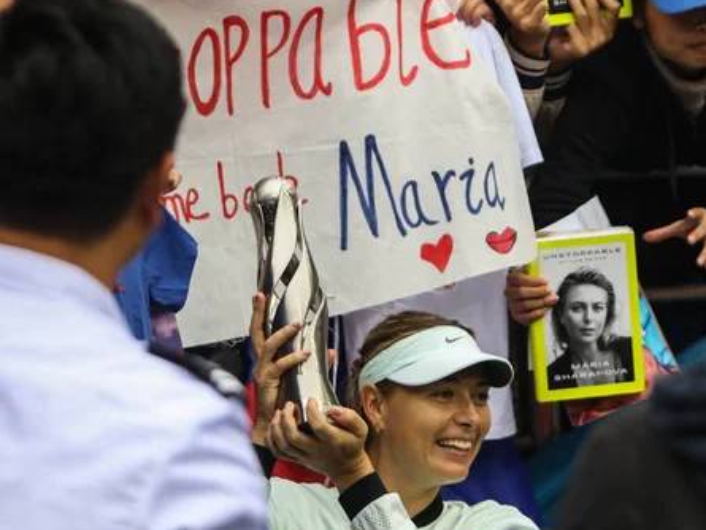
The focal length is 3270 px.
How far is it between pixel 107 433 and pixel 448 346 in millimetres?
3559

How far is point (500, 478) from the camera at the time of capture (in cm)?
756

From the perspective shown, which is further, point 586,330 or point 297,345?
point 586,330

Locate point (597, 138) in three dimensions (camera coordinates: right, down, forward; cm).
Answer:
(61, -31, 817)

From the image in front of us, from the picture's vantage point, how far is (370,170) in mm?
7170

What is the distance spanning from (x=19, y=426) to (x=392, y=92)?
4.38 meters

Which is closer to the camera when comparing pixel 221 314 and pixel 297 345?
pixel 297 345

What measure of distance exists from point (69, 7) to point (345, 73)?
4027 mm

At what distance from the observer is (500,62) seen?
765cm

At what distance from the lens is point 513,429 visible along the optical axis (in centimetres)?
762

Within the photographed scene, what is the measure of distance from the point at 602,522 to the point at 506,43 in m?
5.02

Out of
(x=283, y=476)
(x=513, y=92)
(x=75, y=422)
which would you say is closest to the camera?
(x=75, y=422)

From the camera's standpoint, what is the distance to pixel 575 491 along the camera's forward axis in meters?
2.90

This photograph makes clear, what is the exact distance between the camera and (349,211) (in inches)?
281

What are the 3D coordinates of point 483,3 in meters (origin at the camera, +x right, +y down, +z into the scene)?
(0.30, -0.61, 7.62)

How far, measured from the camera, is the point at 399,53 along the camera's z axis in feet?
23.7

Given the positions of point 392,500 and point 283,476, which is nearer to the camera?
point 392,500

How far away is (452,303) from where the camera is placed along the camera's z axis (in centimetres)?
760

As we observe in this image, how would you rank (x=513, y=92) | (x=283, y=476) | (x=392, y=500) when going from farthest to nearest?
(x=513, y=92)
(x=283, y=476)
(x=392, y=500)

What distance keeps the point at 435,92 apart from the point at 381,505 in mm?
2050

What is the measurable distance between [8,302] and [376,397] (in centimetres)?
343

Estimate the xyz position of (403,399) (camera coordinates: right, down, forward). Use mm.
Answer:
(99, 261, 6372)

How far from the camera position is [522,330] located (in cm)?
780
